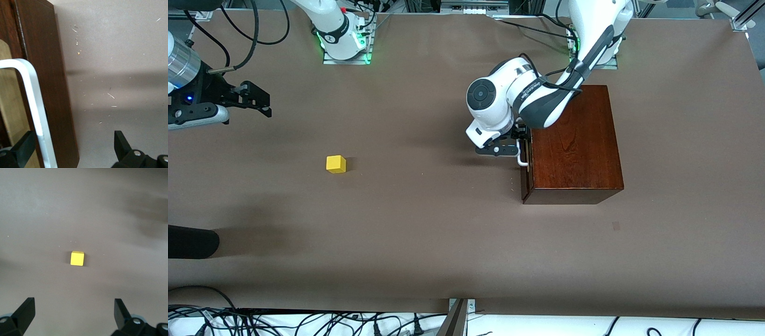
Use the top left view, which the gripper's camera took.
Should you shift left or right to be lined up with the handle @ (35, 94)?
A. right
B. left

B. left

